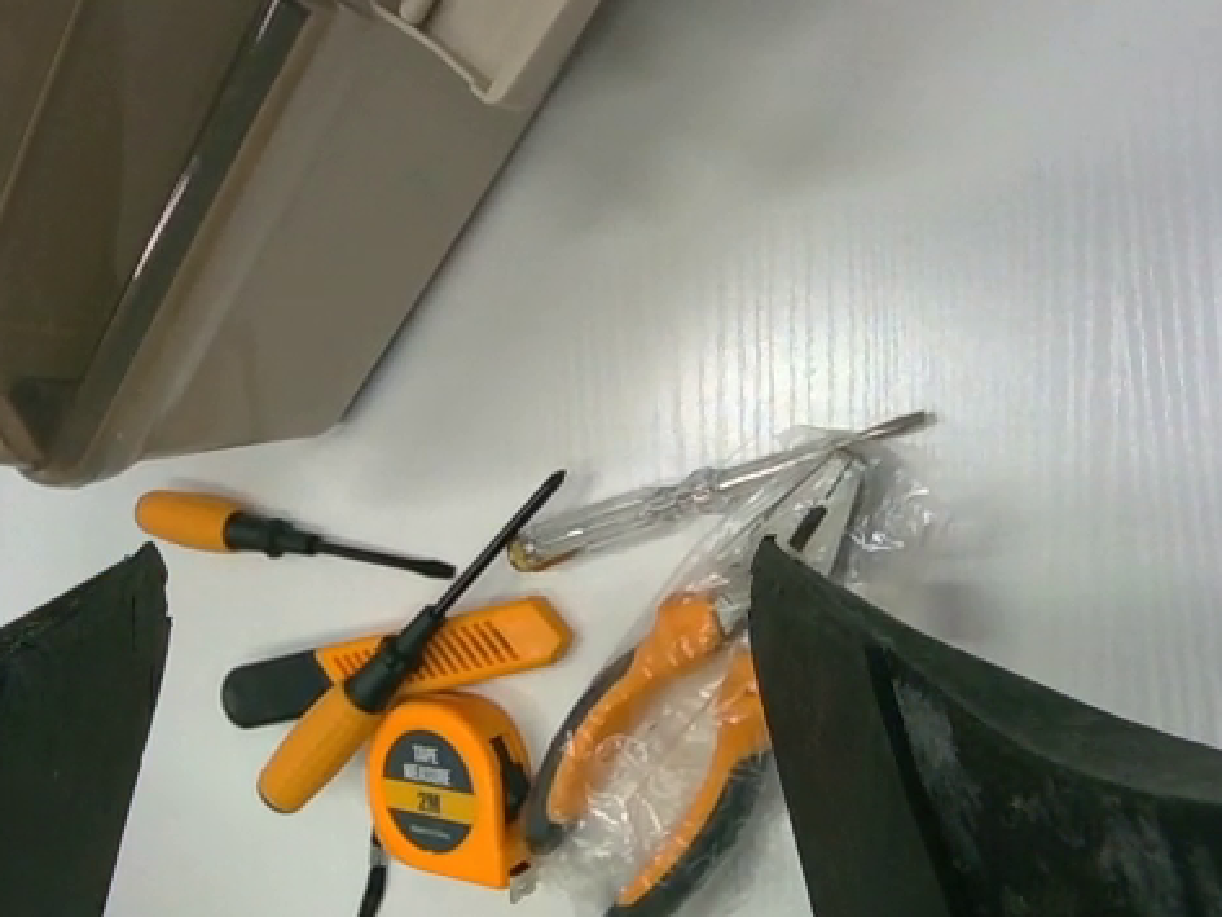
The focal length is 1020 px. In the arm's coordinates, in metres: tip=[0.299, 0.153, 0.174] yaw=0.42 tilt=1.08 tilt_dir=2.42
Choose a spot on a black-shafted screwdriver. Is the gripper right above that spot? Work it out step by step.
Black-shafted screwdriver: pixel (438, 610)
Spot straight below the gripper: (830, 543)
Gap right in the image ~ -0.125 m
Gap up in the image ~ -0.022 m
Image right, in the arm's axes = (cos(yaw), sin(yaw)) = (cos(0.42), sin(0.42)) = (0.913, 0.408)
Image up, in the arm's axes = (-sin(yaw), cos(yaw)) = (-0.408, 0.913)
Move = gap right * image right + gap up * image up = -0.125 * (0.913, 0.408) + (-0.022) * (-0.408, 0.913) = (-0.105, -0.071) m
Goal = tip + move = (0.299, 0.153) + (-0.105, -0.071) = (0.194, 0.082) m
Length of the move = sqrt((-0.105)**2 + (-0.071)**2) = 0.127 m
Lined up (within 0.02 m)? 0.127 >= 0.02, so no
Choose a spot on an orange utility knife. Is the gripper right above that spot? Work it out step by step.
Orange utility knife: pixel (412, 661)
Spot straight below the gripper: (830, 543)
Gap right in the image ~ -0.136 m
Gap up in the image ~ -0.040 m
Image right, in the arm's axes = (cos(yaw), sin(yaw)) = (cos(0.42), sin(0.42)) = (0.913, 0.408)
Image up, in the arm's axes = (-sin(yaw), cos(yaw)) = (-0.408, 0.913)
Move = gap right * image right + gap up * image up = -0.136 * (0.913, 0.408) + (-0.040) * (-0.408, 0.913) = (-0.108, -0.092) m
Goal = tip + move = (0.299, 0.153) + (-0.108, -0.092) = (0.191, 0.061) m
Length of the move = sqrt((-0.108)**2 + (-0.092)**2) = 0.142 m
Lined up (within 0.02 m)? 0.142 >= 0.02, so no
